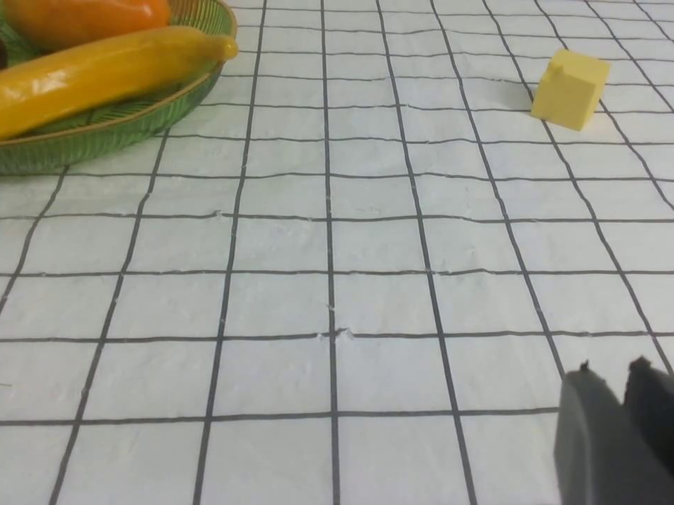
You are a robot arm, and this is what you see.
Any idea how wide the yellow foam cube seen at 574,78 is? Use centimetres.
3.8 centimetres
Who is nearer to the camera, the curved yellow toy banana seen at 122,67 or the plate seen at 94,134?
The plate is closer to the camera.
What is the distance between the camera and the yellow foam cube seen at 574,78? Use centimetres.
Somewhere near 39.8 centimetres.
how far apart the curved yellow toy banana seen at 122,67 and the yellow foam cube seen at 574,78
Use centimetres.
I get 27.7 centimetres.
